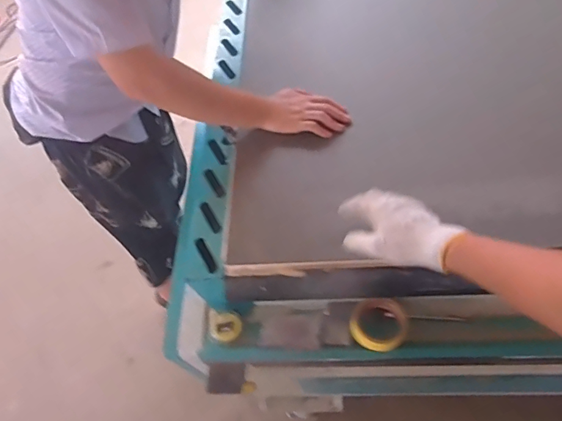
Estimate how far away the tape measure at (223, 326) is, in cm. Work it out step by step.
Endpoints: (209, 326), (243, 326)
Real size: about 6.4 cm
Size in pixels = 243 - 209 = 34 px
Focal length: about 440 px
Distance = focal length * real size / size in pixels = 440 * 6.4 / 34 = 82.8 cm
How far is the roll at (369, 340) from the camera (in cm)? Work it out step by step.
Endpoints: (349, 325), (408, 325)
Real size: about 10.4 cm
Size in pixels = 408 - 349 = 59 px
Distance = focal length * real size / size in pixels = 440 * 10.4 / 59 = 77.6 cm
